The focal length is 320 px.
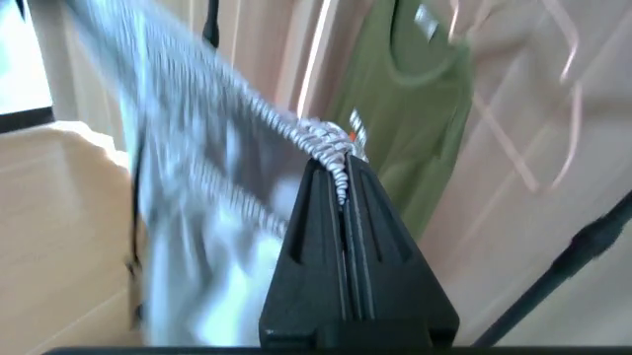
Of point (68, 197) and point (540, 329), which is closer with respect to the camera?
point (540, 329)

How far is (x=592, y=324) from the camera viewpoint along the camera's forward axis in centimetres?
71.4

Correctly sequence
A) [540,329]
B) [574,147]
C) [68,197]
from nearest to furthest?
[574,147]
[540,329]
[68,197]

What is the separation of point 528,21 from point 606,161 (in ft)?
0.904

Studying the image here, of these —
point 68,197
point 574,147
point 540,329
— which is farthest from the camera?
point 68,197

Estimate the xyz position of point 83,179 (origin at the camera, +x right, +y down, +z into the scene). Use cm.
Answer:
(-92.6, 1.0, 126.9)

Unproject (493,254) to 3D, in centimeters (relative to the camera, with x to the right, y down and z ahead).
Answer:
(40.0, 17.4, 71.8)

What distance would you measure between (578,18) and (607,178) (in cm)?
28.4

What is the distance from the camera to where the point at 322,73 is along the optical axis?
26.03 inches

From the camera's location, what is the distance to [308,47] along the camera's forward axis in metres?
0.660

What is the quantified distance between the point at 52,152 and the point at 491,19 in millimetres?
1642

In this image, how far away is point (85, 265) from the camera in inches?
39.88

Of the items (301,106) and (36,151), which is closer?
(301,106)

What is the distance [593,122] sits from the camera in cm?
52.0

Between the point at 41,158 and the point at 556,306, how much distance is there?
182.1cm

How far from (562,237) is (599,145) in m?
0.203

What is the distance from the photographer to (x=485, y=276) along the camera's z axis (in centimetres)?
75.4

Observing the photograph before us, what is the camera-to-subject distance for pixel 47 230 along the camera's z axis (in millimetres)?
1080

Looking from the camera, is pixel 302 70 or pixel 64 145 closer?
pixel 302 70

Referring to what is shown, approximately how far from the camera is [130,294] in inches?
38.51

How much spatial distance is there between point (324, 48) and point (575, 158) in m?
0.495

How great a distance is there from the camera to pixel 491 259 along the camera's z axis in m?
0.726

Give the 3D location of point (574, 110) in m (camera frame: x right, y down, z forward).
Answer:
(0.425, -0.110, 0.522)
